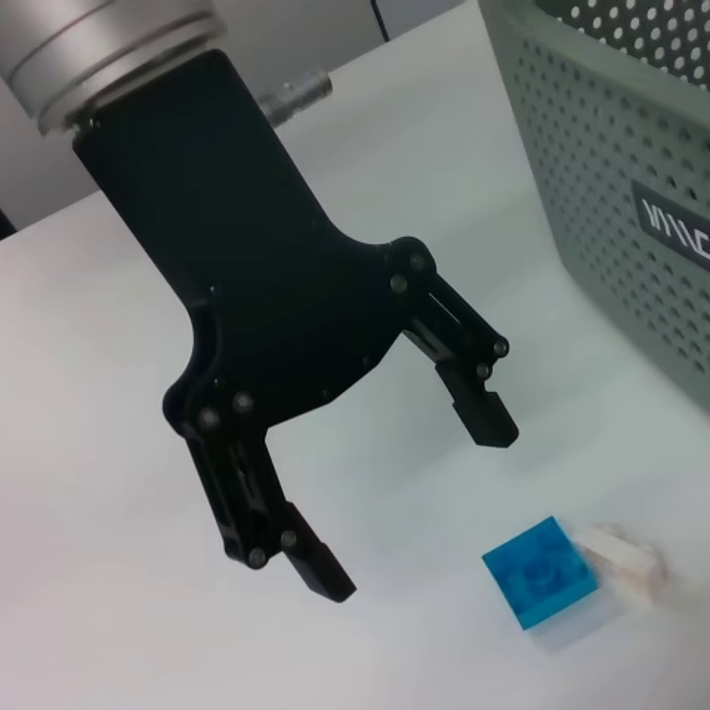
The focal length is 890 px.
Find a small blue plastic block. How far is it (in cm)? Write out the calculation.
Position in the image: (540, 573)
Edges: (520, 535), (562, 609)
Apparent span = √((562 − 520)² + (609 − 535)²) = 85 px
True span ≈ 3.2 cm
Distance from the camera = focal length × true span / apparent span = 890 × 3.2 / 85 = 33.5 cm
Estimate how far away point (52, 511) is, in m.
0.457
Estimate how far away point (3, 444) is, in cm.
51.5
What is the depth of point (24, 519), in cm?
46.0
